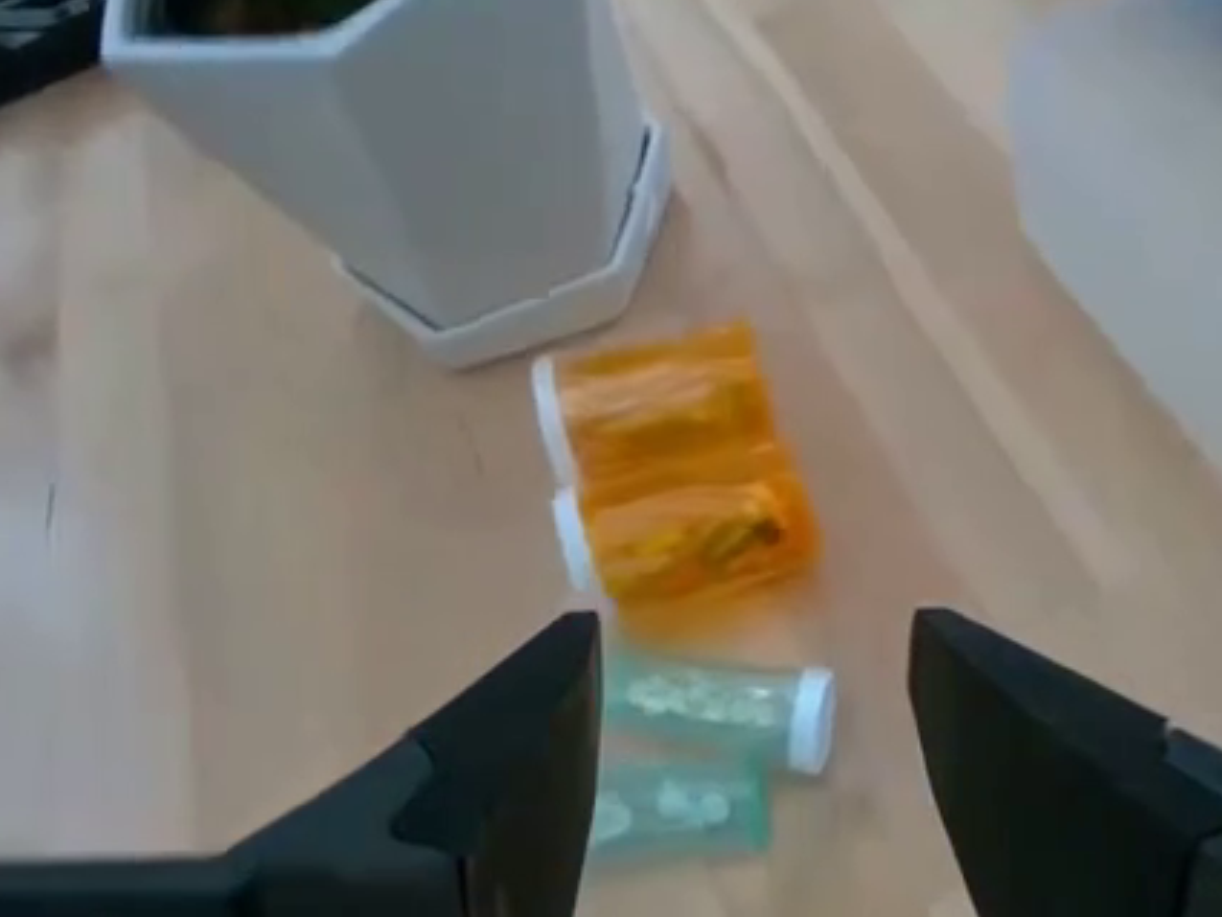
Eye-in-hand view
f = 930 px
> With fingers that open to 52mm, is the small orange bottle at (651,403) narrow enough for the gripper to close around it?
Yes.
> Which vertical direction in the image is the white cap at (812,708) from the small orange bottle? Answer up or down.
Down.
